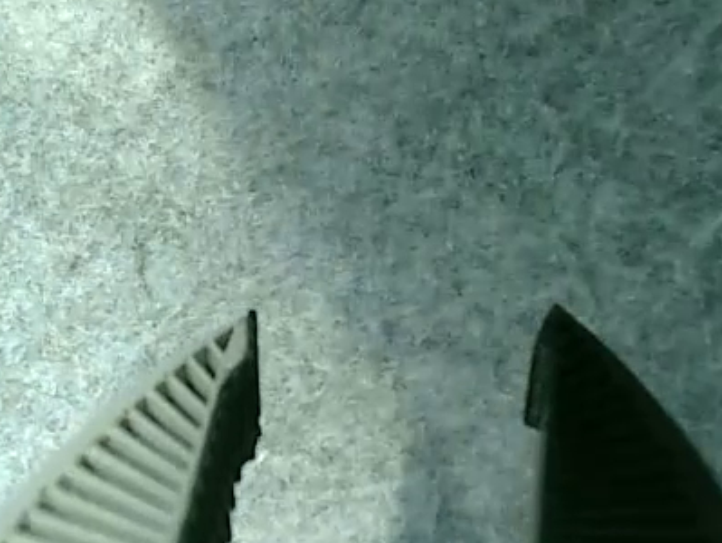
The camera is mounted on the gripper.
1. Can you tell how far the surface at (437, 189) is from the camera (cm)? Tell me briefly.
The surface at (437, 189) appears at a camera distance of 20.0 cm.
2. Give me the depth of the surface at (114, 46). Measure in cm. Tell me briefly.
From the lens, the surface at (114, 46) is about 20.2 cm away.
3. depth of the surface at (476, 335)
Measure in cm. Tell me briefly.
The distance from the camera to the surface at (476, 335) is 20.4 cm.
4. How much is the distance from the surface at (241, 200) to the surface at (114, 46) (cm)? Tell me briefly.
The straight-line distance between the surface at (241, 200) and the surface at (114, 46) is 5.0 cm.
